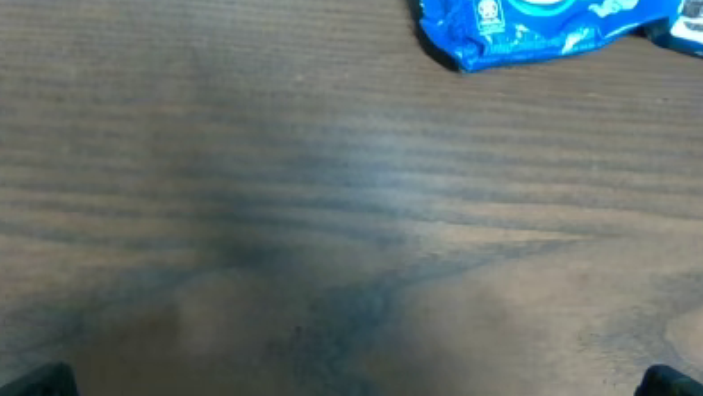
When point (x=145, y=316) and point (x=90, y=79) are compared by camera distance, the farther is point (x=90, y=79).
When point (x=532, y=72) and point (x=530, y=366) are compared by camera distance, the farther is point (x=532, y=72).
When point (x=595, y=361) and point (x=404, y=49) are compared by camera distance, the farther is point (x=404, y=49).
distance from point (x=530, y=366) to point (x=532, y=72) is roughly 4.6 inches
